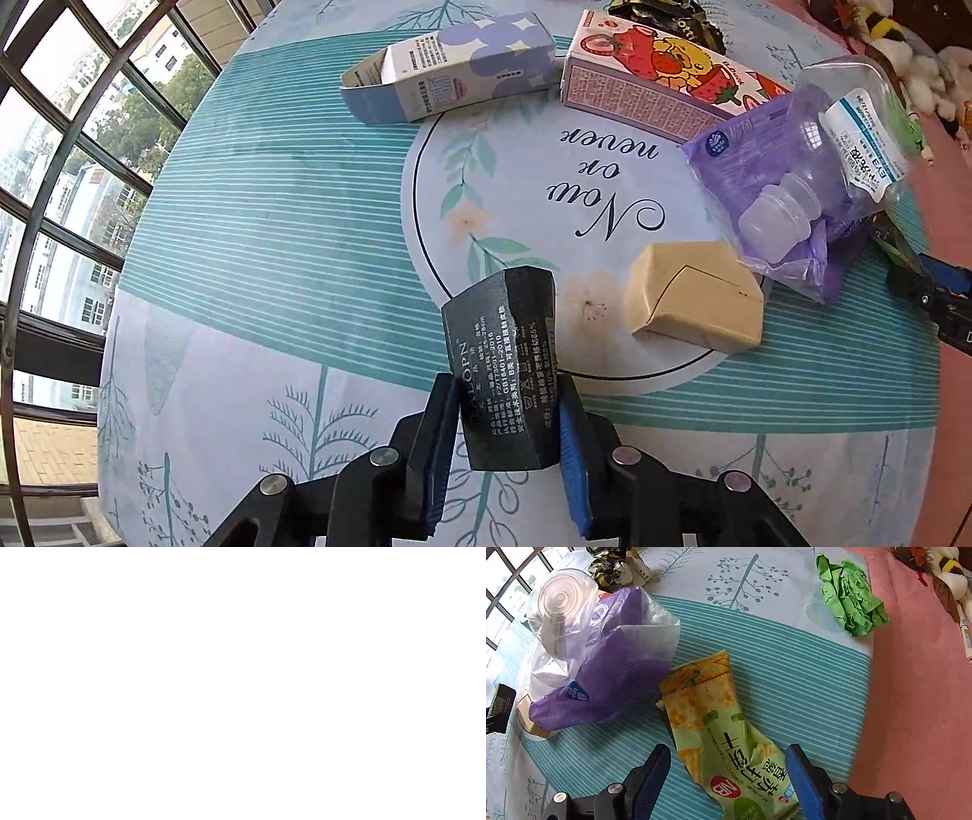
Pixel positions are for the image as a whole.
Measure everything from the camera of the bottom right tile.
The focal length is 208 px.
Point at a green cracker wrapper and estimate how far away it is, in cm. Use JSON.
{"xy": [724, 745], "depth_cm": 12.3}
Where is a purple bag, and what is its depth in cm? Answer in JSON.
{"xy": [616, 680], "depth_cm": 11.8}
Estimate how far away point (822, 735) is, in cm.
13.4
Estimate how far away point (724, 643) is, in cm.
16.9
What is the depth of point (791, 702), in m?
0.145
